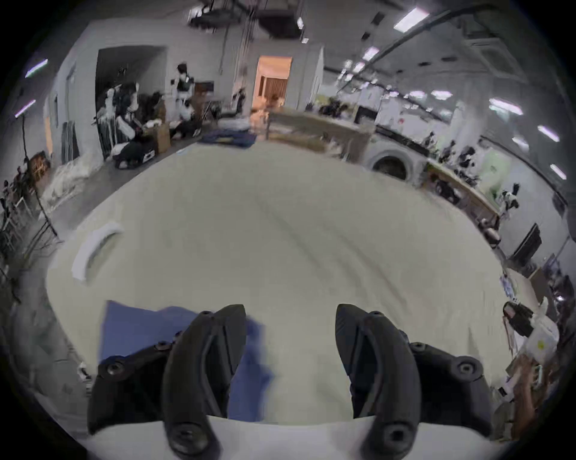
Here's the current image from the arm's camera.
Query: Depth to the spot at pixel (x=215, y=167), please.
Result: About 53.5 cm.
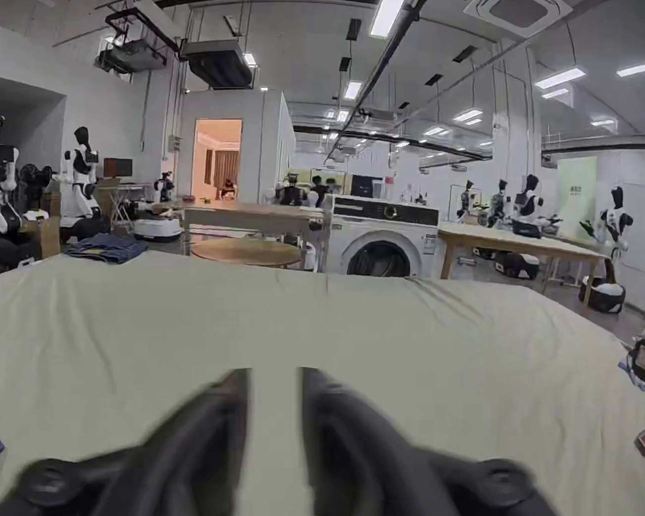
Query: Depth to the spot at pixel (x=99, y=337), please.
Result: About 38.4 cm.
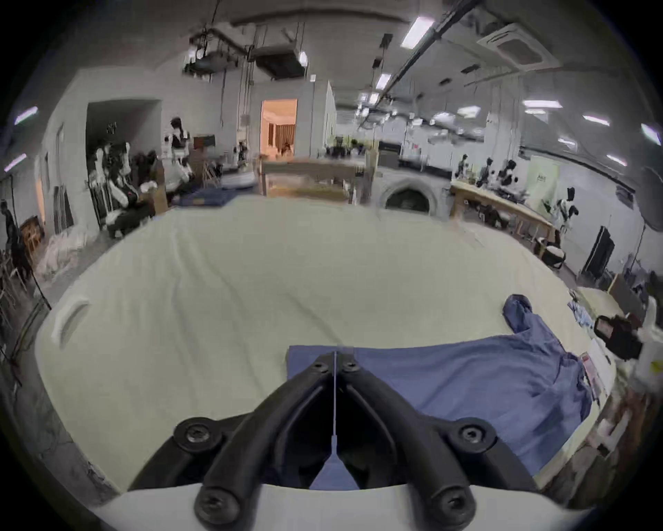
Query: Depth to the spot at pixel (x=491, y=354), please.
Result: About 25.8 cm.
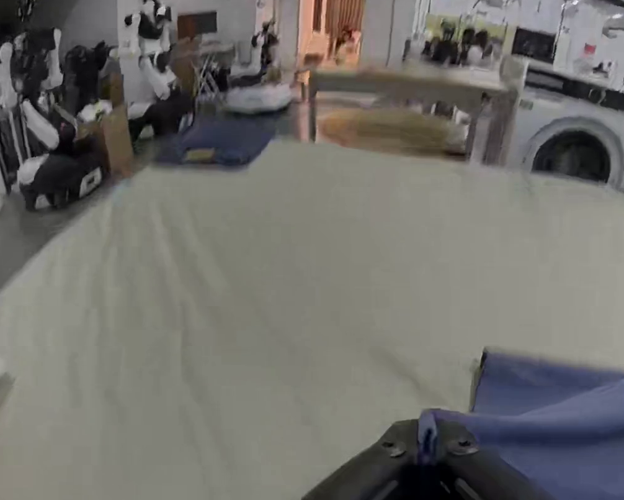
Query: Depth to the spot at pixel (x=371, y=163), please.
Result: About 85.1 cm.
